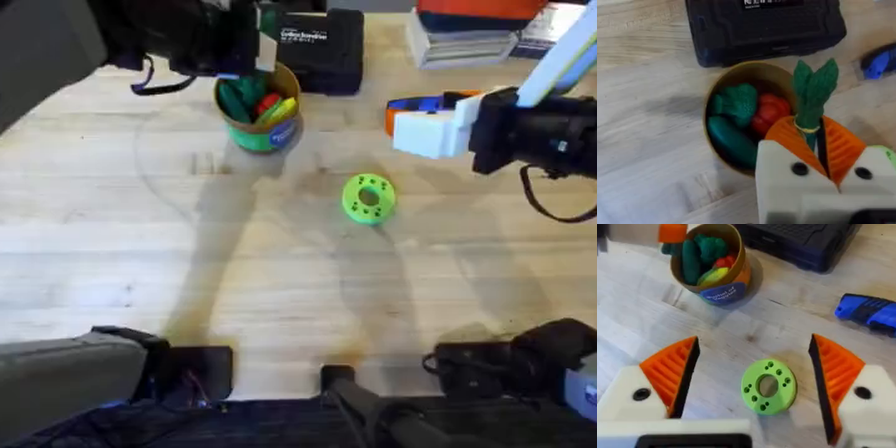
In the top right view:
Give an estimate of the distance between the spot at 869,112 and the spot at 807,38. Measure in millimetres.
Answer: My estimate is 187 mm.
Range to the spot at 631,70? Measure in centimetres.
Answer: Roughly 33.2 cm.
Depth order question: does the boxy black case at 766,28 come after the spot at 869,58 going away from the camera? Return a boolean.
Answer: false
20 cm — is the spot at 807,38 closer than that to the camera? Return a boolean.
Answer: false
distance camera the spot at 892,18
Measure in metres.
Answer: 0.440 m, roughly.
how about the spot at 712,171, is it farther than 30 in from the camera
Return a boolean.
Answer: false
